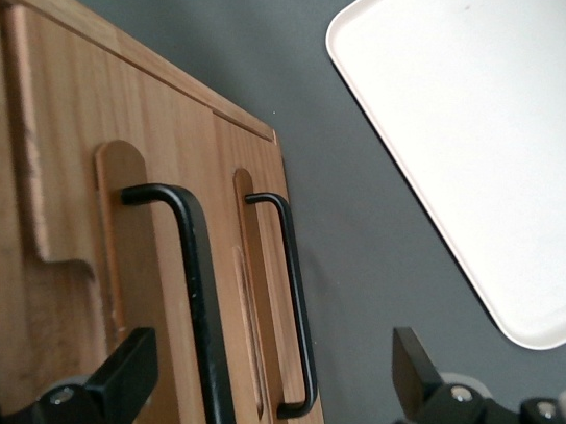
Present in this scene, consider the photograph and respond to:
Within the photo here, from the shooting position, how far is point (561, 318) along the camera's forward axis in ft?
1.193

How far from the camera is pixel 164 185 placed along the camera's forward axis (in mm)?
158

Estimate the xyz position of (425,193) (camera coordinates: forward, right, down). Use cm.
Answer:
(39.7, 14.3, -1.9)

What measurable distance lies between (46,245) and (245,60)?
377 mm

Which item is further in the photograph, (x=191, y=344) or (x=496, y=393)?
(x=496, y=393)

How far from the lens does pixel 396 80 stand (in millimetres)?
403

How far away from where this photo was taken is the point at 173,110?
0.674 feet

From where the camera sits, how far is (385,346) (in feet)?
1.344

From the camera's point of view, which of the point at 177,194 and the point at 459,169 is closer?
the point at 177,194

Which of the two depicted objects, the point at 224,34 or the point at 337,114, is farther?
the point at 224,34

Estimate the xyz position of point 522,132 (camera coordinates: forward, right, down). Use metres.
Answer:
(0.371, 0.228, -0.076)

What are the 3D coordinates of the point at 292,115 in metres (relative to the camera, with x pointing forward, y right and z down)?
(0.435, 0.010, -0.106)

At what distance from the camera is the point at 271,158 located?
1.238 feet

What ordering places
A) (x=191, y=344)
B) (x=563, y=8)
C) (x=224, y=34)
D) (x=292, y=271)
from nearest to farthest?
1. (x=191, y=344)
2. (x=292, y=271)
3. (x=563, y=8)
4. (x=224, y=34)

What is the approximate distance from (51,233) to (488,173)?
374mm

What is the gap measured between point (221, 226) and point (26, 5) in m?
0.141

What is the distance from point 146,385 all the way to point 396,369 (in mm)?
82

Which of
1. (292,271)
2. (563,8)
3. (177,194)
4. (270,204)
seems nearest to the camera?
(177,194)

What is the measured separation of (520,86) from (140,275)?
15.04 inches

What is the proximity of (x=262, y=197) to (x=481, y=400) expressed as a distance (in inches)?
8.15

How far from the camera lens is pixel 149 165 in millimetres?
177

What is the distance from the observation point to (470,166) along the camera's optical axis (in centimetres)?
38.4

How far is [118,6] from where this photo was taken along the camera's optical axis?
494 mm
